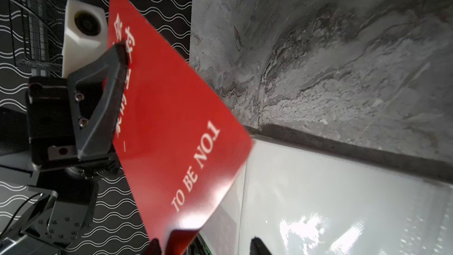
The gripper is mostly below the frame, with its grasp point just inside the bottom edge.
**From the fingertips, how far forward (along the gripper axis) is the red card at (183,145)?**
About 0.010 metres.

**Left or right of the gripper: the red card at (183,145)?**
Looks like left.

